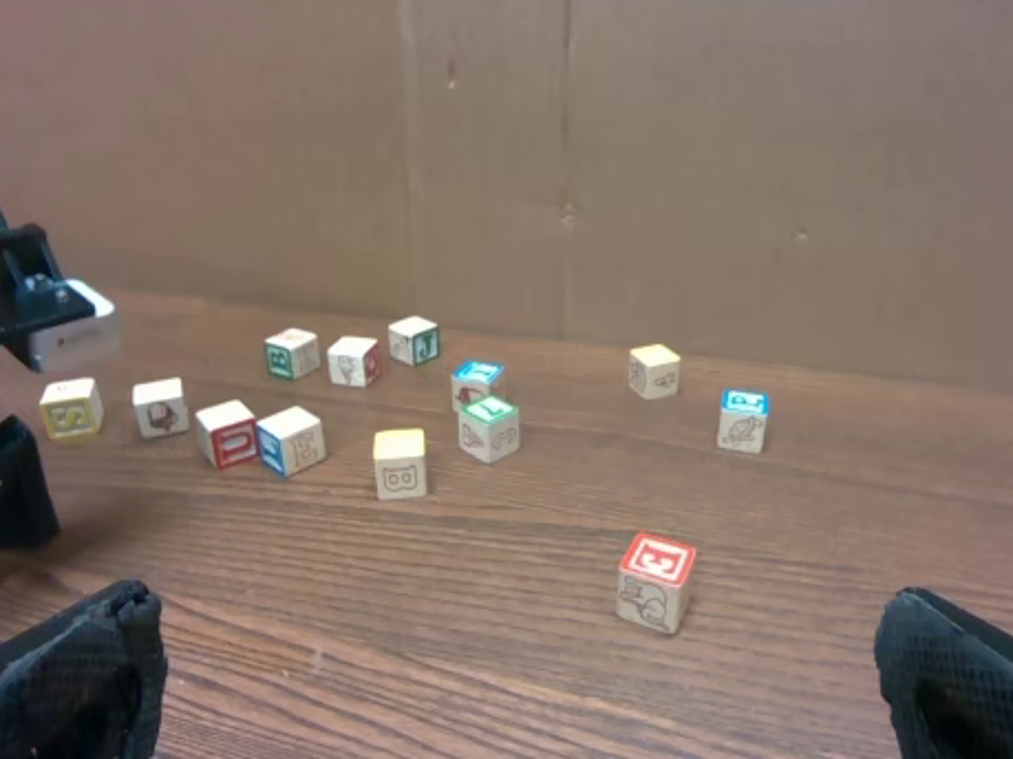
The true width of the pale wooden cube at (658, 561) is 3.2 cm.
The pale wooden cube at (658, 561) has a depth from the camera of 33.5 cm.
